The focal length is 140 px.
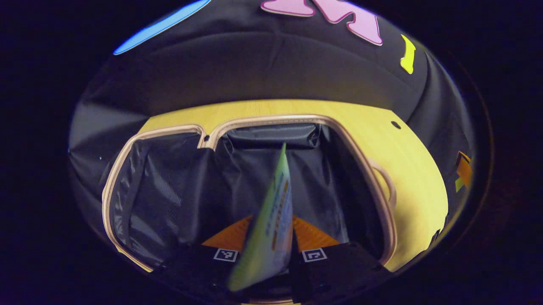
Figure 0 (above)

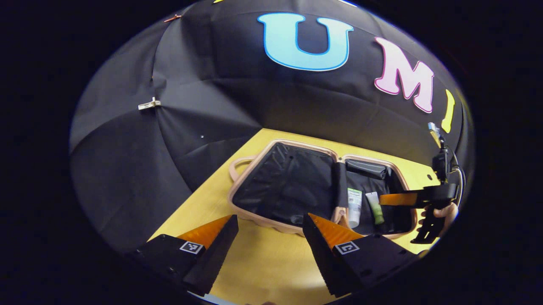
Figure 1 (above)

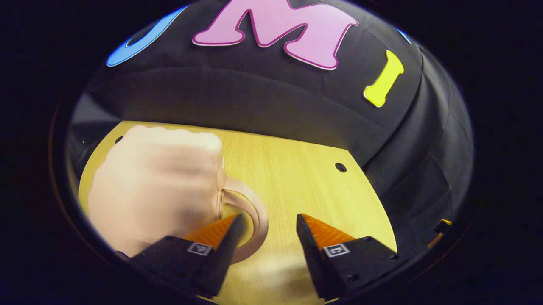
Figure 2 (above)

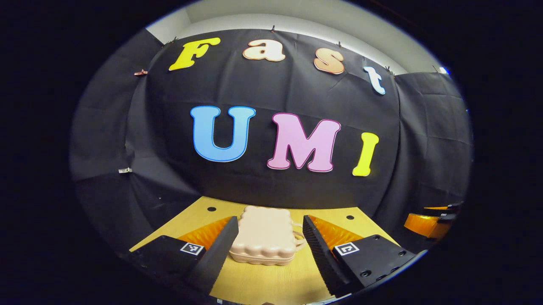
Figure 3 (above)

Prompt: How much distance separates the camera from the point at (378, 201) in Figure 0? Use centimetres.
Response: The camera is 11.5 centimetres from the point at (378, 201) in Figure 0.

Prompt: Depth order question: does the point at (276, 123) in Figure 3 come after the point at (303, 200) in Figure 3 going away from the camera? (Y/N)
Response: N

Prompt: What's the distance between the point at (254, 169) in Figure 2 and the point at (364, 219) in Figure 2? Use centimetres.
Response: Estimated: 41.2 centimetres.

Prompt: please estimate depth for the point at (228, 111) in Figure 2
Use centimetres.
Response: The point at (228, 111) in Figure 2 sits about 36.5 centimetres away.

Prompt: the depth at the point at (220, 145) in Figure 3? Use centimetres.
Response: 64.0 centimetres, roughly.

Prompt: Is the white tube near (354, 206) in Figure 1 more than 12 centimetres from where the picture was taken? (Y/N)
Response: Y

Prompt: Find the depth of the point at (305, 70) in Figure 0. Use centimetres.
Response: The point at (305, 70) in Figure 0 sits about 29.5 centimetres away.

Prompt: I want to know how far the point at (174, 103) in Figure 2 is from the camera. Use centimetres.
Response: 29.5 centimetres, roughly.

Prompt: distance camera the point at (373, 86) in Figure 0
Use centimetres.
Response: 33.5 centimetres, roughly.

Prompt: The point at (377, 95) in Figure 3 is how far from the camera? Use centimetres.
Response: Depth: 56.5 centimetres.

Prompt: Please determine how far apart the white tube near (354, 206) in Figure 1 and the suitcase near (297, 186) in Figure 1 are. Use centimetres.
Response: It's about 16.7 centimetres.

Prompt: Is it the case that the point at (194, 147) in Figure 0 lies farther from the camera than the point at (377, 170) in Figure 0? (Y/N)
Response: N

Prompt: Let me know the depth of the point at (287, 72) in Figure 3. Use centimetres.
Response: I'd say 56.5 centimetres.

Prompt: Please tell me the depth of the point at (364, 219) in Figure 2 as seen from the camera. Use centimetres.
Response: Around 32.4 centimetres.

